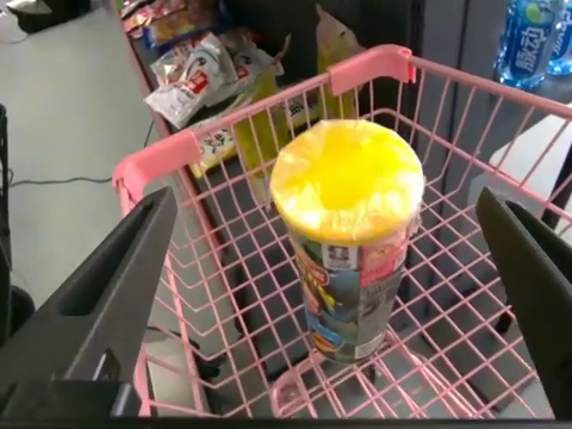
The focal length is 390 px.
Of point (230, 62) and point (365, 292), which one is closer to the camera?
point (365, 292)

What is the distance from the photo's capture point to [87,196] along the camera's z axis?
1488 millimetres

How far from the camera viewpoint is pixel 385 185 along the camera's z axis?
6.71 inches

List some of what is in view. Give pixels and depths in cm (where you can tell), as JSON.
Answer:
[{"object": "yellow lid", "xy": [349, 241], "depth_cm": 16.8}, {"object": "pink wire cart", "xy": [165, 160]}]

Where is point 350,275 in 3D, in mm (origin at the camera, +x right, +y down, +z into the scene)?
(34, 31, 200)

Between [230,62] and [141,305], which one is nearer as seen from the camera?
[141,305]

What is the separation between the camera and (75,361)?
6.7 cm

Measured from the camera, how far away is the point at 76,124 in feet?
6.085

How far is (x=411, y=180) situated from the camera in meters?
0.171

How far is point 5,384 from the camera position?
2.45 inches

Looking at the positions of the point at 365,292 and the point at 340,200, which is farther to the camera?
the point at 365,292

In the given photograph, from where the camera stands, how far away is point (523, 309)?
0.094 metres

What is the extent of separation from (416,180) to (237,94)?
0.654 meters

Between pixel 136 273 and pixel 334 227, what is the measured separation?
9.3cm

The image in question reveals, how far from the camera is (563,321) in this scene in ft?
0.255

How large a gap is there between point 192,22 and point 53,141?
1213mm

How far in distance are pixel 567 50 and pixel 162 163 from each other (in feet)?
2.176

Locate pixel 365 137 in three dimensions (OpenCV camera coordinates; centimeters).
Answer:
(3.9, -3.7, 18.8)
